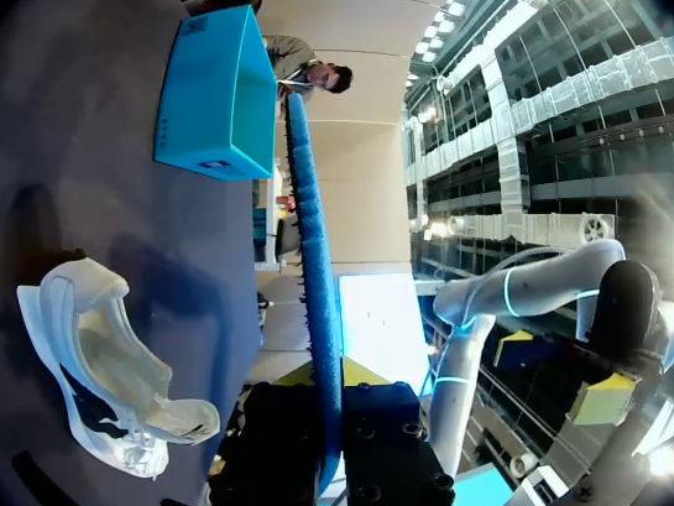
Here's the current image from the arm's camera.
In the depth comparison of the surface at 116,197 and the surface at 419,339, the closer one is the surface at 116,197.
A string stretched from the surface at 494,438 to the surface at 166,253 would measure 7.5 metres.
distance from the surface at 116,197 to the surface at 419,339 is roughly 2.0 metres
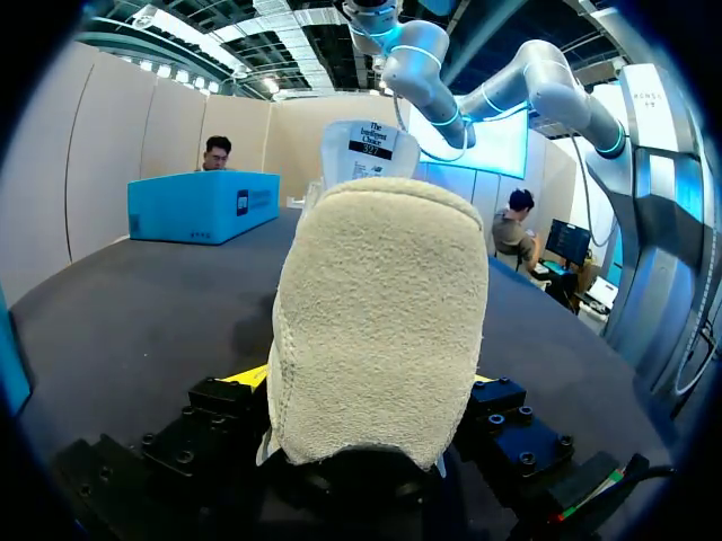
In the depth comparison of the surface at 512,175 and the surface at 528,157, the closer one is the surface at 512,175.
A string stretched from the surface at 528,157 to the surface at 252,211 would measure 2.6 metres.
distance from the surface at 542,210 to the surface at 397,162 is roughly 2.8 metres
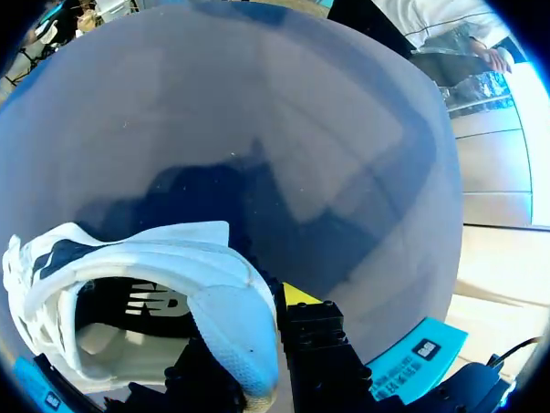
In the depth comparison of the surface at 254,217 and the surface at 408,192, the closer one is the surface at 254,217.
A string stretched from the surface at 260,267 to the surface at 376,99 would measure 0.3 metres.
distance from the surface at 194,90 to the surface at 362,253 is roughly 0.3 metres
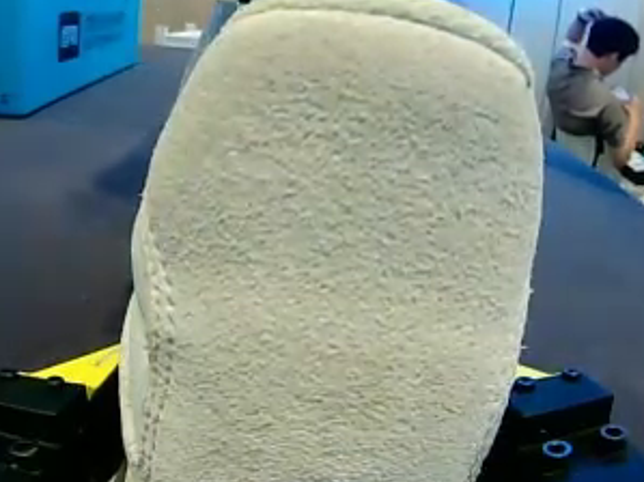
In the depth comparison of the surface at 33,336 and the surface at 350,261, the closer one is the surface at 350,261.
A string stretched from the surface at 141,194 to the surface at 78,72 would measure 0.3 metres.
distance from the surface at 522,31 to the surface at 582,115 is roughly 0.6 metres
